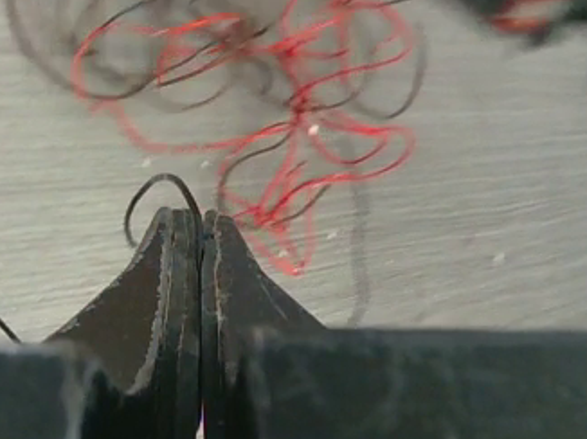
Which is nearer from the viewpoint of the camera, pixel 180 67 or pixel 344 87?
pixel 180 67

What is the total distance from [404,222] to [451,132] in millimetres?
82

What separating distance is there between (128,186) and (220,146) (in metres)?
0.059

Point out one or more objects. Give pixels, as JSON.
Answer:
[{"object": "dark cable", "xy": [164, 177]}]

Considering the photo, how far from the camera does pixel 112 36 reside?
33.5 centimetres

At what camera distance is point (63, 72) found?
0.317 meters

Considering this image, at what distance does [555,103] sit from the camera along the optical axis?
58.5 centimetres

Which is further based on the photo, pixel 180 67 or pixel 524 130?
pixel 524 130

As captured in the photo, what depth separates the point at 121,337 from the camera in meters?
0.083

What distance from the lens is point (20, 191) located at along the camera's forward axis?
302mm

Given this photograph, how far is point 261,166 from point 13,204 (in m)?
0.140

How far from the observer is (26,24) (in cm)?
30.7

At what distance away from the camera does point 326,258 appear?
0.416 meters

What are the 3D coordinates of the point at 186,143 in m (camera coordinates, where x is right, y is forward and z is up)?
(-0.055, 0.359, 0.039)

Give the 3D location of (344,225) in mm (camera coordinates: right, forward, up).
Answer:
(29, 427, -3)

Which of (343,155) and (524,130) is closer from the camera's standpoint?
(343,155)

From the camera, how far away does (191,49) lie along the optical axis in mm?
365

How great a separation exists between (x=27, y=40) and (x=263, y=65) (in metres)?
0.137
